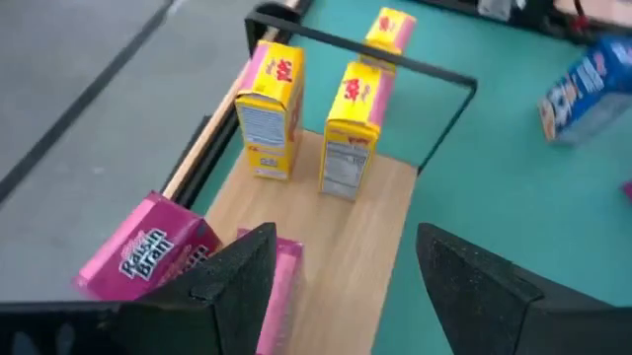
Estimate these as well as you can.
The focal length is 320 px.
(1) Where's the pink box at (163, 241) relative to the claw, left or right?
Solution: left
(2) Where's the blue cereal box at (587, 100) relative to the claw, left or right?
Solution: right
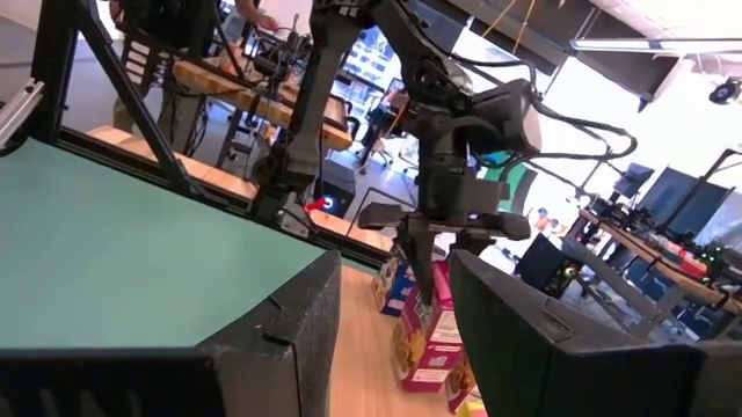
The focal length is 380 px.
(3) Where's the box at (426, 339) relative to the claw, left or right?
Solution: right
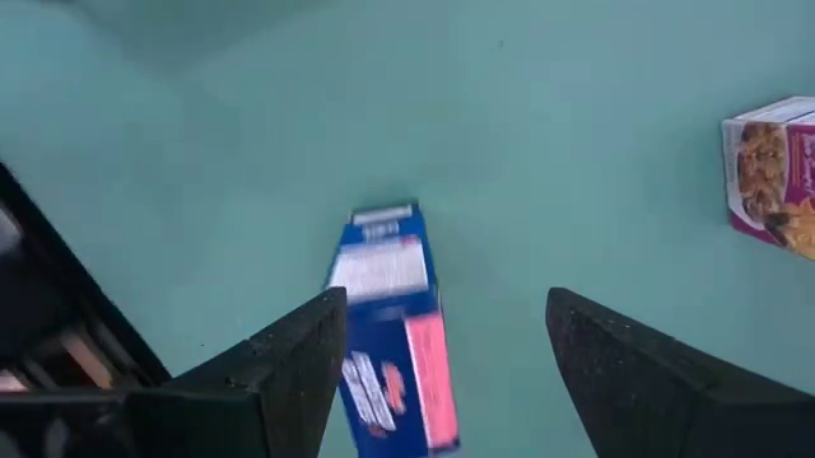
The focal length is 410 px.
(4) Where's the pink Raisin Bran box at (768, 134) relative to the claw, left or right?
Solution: right
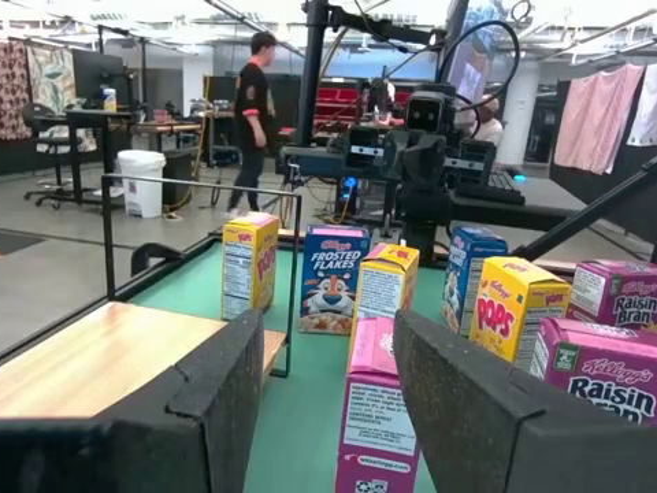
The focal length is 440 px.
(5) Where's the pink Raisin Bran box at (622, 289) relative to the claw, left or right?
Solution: right
